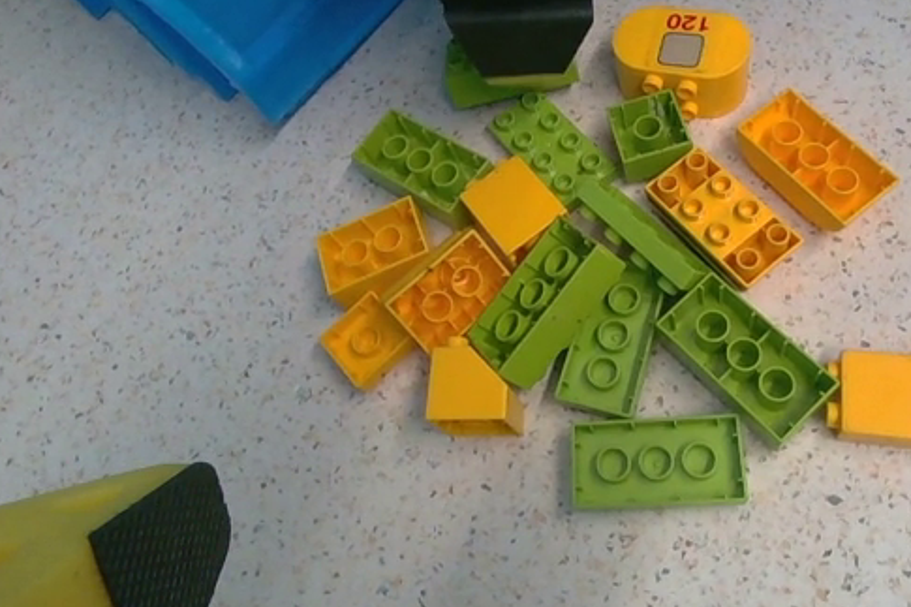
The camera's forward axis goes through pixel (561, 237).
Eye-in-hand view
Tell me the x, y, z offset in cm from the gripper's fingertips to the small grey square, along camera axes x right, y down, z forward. (5.3, -11.9, 23.7)
